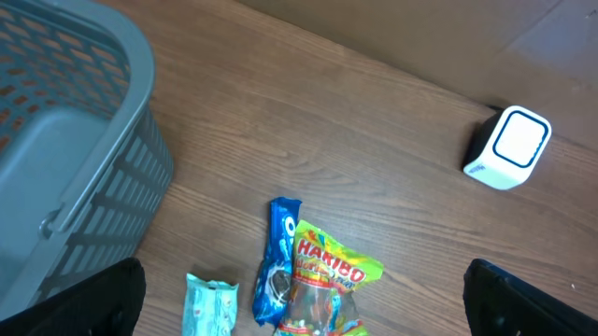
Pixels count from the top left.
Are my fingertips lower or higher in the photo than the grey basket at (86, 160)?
Lower.
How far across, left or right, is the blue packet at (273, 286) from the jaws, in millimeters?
Left: 40 millimeters.
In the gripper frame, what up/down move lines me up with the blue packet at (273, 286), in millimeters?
Down: 274 millimeters.
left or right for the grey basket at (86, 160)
Left.
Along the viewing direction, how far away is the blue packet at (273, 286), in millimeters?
~440 millimeters.
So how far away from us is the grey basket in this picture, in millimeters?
~222 millimeters.
